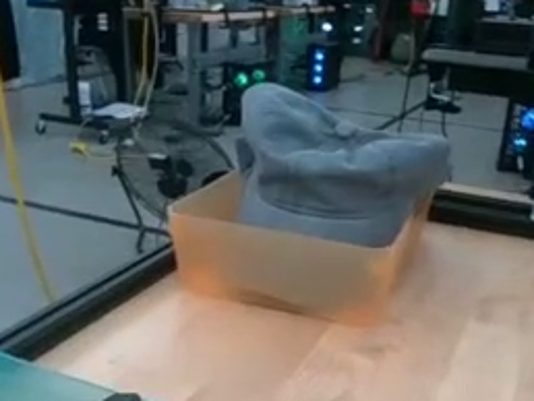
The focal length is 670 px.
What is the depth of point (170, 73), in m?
5.154
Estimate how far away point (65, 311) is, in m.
0.480
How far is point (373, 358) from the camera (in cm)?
47.4
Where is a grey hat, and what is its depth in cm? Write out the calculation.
Pixel: (338, 176)
Endpoints: (239, 150), (435, 186)
Size in pixels = √((435 - 239)² + (186 - 150)²) = 199 px
Physical size ≈ 17.4 cm
Depth = focal length × physical size / size in pixels = 670 × 17.4 / 199 = 58.6 cm
